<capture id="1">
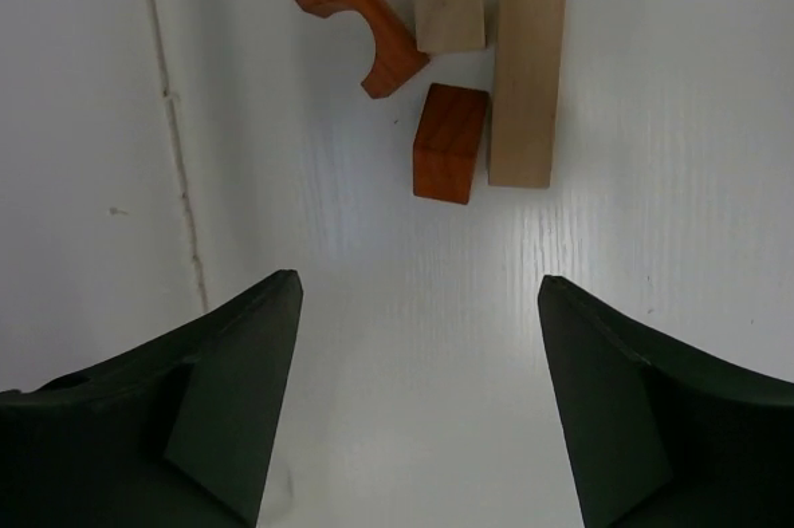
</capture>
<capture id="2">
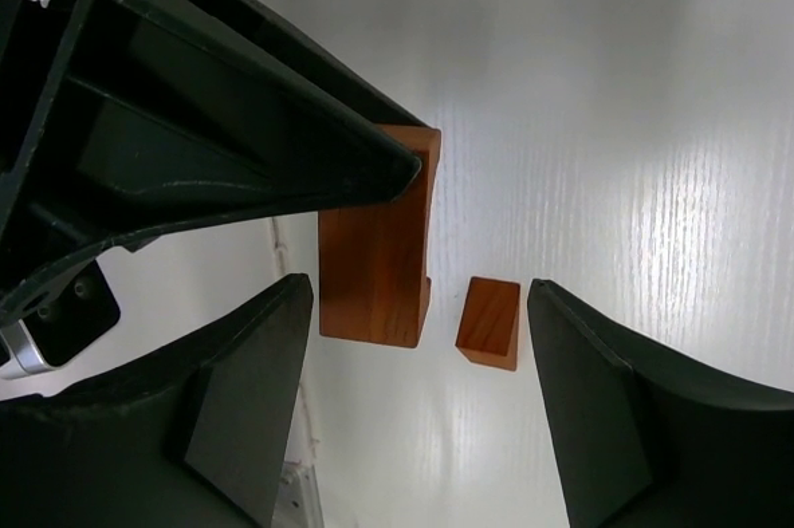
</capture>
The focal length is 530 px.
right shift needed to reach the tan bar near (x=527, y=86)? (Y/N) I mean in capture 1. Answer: Y.
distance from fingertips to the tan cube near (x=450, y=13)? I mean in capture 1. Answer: ~133 mm.
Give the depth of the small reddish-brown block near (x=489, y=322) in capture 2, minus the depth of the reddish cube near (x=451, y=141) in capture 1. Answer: 47 mm.
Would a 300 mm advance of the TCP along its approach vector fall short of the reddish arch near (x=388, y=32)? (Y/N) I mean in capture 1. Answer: N.
